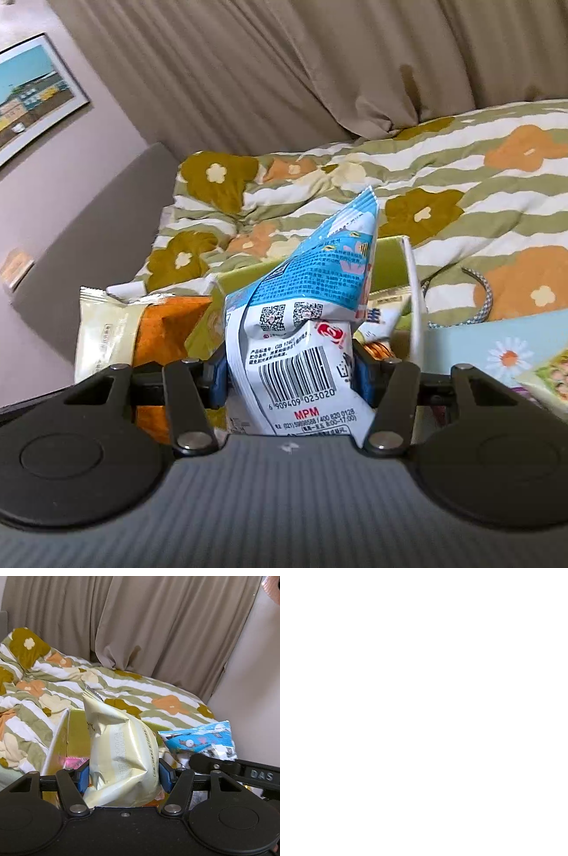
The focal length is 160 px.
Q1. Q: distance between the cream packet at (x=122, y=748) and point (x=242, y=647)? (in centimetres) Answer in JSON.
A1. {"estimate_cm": 163.1}

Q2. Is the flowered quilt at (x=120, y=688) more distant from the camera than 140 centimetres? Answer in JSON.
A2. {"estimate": false}

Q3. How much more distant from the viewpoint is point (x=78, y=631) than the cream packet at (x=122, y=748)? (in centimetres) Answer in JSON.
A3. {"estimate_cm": 101.3}

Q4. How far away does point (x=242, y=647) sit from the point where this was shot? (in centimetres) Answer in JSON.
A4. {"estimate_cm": 119.8}

